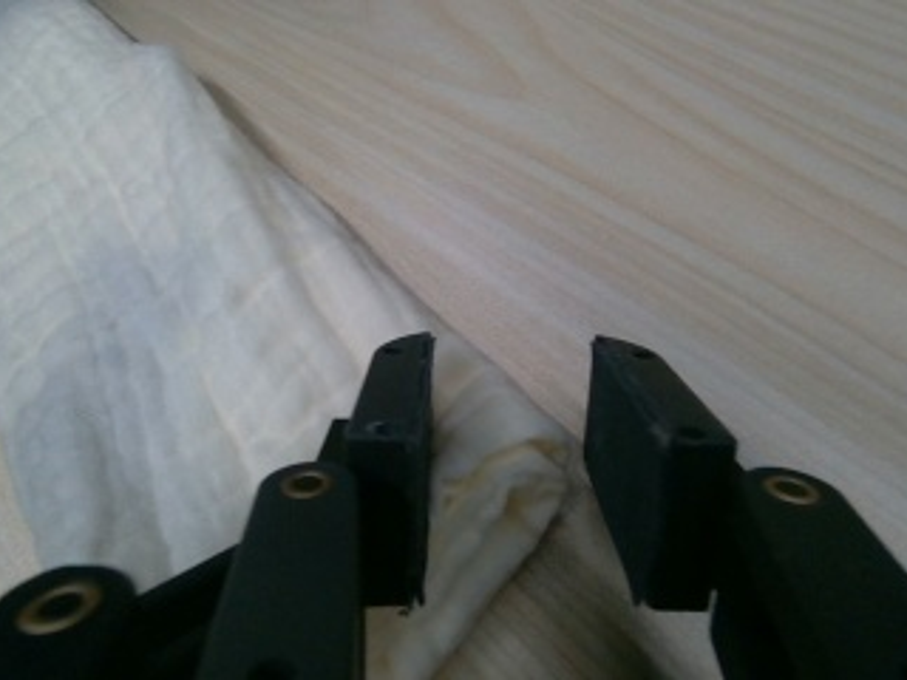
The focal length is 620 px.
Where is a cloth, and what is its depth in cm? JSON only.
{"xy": [174, 304], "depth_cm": 10.7}
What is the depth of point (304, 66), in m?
0.170
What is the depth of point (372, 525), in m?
0.071
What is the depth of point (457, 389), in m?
0.093
